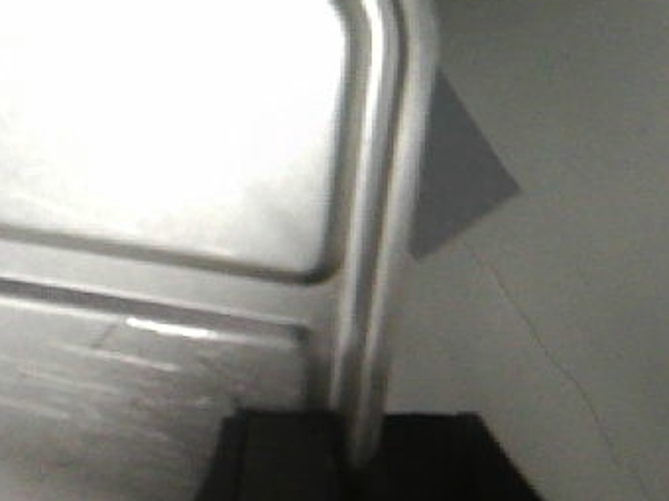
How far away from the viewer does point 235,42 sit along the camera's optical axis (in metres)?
0.110

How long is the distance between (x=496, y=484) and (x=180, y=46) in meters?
0.059

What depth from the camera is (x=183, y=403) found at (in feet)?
0.411

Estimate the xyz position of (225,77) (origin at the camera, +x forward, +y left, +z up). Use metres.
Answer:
(0.111, 0.013, 0.020)

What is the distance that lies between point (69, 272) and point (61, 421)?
23mm

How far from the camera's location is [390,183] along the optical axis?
110 mm

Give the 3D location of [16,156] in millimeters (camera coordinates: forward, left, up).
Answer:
(117, 38, 11)

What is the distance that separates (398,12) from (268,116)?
19mm

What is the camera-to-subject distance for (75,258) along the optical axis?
0.120 m

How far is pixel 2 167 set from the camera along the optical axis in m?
0.118

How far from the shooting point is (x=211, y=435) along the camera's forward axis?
12.7 centimetres

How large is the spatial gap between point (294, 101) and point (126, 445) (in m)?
0.053

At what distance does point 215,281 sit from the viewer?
11.8cm

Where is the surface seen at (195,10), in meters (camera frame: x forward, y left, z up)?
(0.110, 0.016, 0.027)

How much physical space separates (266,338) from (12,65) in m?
0.044

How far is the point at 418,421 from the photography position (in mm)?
107

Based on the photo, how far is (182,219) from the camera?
11.7 cm

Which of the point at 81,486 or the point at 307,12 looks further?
the point at 81,486

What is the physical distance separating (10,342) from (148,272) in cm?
2.3
